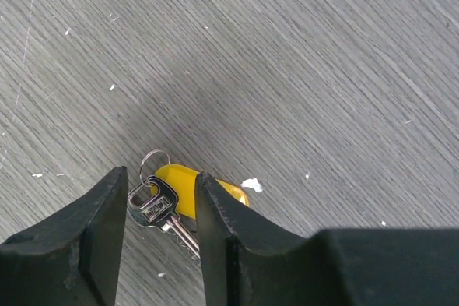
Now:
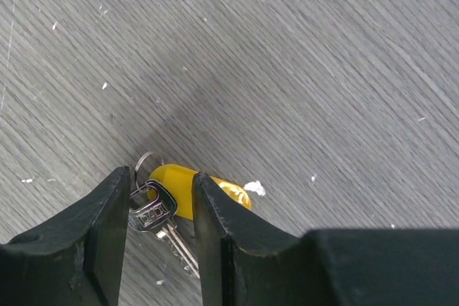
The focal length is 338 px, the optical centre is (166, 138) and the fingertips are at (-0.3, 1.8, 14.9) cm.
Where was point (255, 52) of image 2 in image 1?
[252, 58]
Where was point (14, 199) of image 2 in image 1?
[24, 193]
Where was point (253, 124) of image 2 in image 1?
[250, 125]
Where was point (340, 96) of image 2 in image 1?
[331, 100]
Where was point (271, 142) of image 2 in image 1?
[268, 142]
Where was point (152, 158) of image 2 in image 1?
[156, 156]
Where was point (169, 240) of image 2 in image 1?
[174, 232]
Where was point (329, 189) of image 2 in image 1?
[322, 187]
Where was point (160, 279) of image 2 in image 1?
[162, 272]
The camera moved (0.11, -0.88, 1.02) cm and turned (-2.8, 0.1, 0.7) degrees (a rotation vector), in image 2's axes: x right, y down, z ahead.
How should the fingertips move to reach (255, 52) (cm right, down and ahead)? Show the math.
Match in image 1: (252, 58)
Lens distortion: small
Without the rotation = (252, 58) rotated by (2.8, -0.1, -0.7) degrees = (251, 39)
Parallax in y = 39 - 52 = -13 px
Pixels from centre = 39 - 138 = -99 px
Depth = (focal length · move down - pixels from centre · move ahead) / parallax = (338 · (-0.88) - (-99) · 1.02) / (-13) = (-297.44 - (-100.98)) / (-13) = -196.46 / (-13) = 15.1 cm
Right of the camera = (x - centre x) · depth / focal length = (255 - 166) · 15.1 / 338 = 4.0 cm
Down from the camera = (y - centre y) · depth / focal length = (52 - 138) · 15.1 / 338 = -3.8 cm
From the fingertips = (right, down, depth) - fingertips = (4.0, -3.8, 15.1) - (-0.3, 1.8, 14.9) = (4.3, -5.6, 0.2) cm
Is that point where the fingertips would close? no
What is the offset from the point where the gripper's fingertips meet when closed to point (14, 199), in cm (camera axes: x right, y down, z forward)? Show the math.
Match in image 1: (24, 193)
Lens distortion: small
Without the rotation = (24, 193) rotated by (2.8, -0.1, -0.7) degrees = (25, 178)
Parallax in y = 178 - 199 = -21 px
Pixels from centre = 178 - 138 = 40 px
Depth = (focal length · move down - pixels from centre · move ahead) / parallax = (338 · (-0.88) - 40 · 1.02) / (-21) = (-297.44 - 40.8) / (-21) = -338.24 / (-21) = 16.1 cm
Right of the camera = (x - centre x) · depth / focal length = (14 - 166) · 16.1 / 338 = -7.2 cm
Down from the camera = (y - centre y) · depth / focal length = (199 - 138) · 16.1 / 338 = 2.9 cm
From the fingertips = (right, down, depth) - fingertips = (-7.2, 2.9, 16.1) - (-0.3, 1.8, 14.9) = (-6.9, 1.1, 1.2) cm
Is that point where the fingertips would close? no
